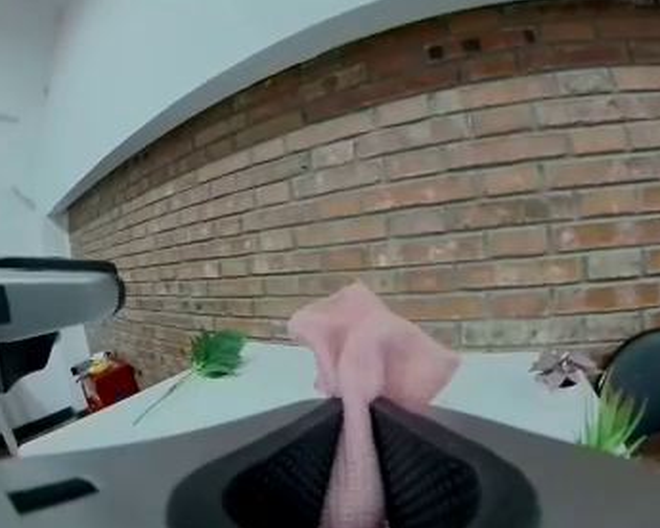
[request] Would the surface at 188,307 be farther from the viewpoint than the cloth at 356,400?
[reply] Yes.
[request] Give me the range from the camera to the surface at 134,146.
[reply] Roughly 904 millimetres from the viewpoint.
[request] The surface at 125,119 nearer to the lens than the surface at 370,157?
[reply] No.
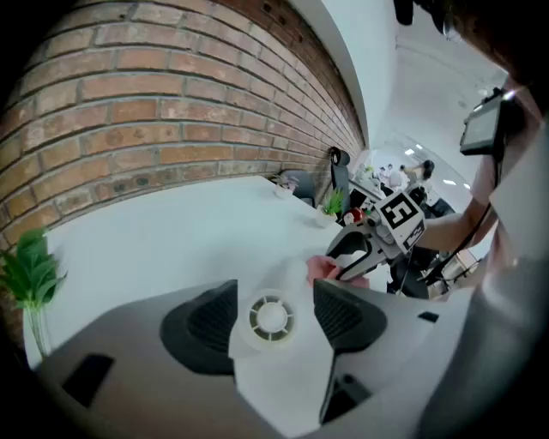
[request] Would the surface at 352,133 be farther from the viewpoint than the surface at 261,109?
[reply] Yes.
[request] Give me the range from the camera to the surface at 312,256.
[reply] Roughly 238 millimetres from the viewpoint.
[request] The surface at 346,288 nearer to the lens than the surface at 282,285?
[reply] Yes.
